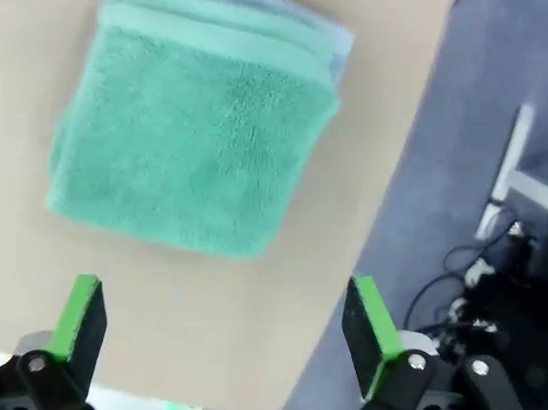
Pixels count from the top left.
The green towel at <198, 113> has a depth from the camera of 10.7 in.
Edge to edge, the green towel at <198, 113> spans 6.3 in.
